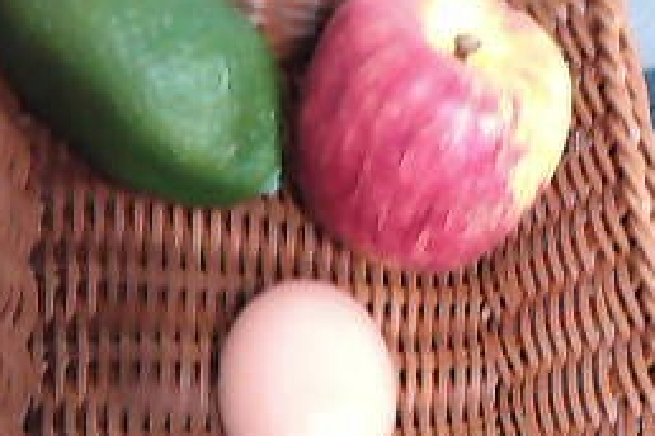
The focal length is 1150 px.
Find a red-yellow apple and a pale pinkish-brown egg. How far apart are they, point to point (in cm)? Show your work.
Red-yellow apple: at (435, 107), depth ~ 27.9 cm
Pale pinkish-brown egg: at (305, 366), depth ~ 27.7 cm
Gap in the image plane ~ 7.0 cm
Depth gap = 27.9 - 27.7 = 0.2 cm
Total distance = sqrt(gap in the image plane**2 + depth gap**2) = sqrt(7.0**2 + 0.2**2) = 7.0 cm
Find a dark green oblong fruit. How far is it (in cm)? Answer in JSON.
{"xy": [120, 44], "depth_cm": 27.2}
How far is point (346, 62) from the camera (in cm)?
28.5
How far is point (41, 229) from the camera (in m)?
0.303
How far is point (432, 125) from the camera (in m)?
0.279
